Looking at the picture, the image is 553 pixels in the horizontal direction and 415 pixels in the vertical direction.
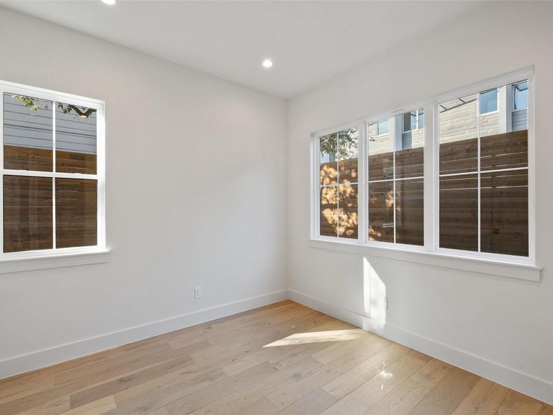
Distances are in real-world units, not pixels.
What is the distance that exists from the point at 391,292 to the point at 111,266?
282 centimetres

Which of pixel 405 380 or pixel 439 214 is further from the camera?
pixel 439 214

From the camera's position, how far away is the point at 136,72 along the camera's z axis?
2852 mm

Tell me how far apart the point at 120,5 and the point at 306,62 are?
182cm

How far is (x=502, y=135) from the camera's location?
2304 mm

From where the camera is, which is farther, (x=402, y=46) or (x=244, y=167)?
(x=244, y=167)

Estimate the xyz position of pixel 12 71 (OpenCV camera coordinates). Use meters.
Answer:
(-2.18, -1.12, 2.24)

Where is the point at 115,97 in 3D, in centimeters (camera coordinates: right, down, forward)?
(-160, -109, 273)

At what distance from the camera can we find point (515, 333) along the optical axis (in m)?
2.13

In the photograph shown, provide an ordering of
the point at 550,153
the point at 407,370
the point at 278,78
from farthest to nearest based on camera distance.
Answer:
the point at 278,78 → the point at 407,370 → the point at 550,153

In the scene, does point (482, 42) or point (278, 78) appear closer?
point (482, 42)

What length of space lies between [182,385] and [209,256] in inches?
57.4

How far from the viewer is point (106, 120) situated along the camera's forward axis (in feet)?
8.77

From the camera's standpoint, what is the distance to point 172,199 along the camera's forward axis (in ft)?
10.1

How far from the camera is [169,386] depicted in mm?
2124

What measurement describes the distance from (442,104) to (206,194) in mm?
2636

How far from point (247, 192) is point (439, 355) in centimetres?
268

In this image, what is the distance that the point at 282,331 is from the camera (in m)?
3.06

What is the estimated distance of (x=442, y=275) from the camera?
8.26 feet

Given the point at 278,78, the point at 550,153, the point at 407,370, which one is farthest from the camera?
the point at 278,78

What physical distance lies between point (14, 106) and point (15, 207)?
87 cm

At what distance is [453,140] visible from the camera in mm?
2585

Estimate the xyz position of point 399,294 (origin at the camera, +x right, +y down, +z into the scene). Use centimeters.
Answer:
(123, 88, 282)
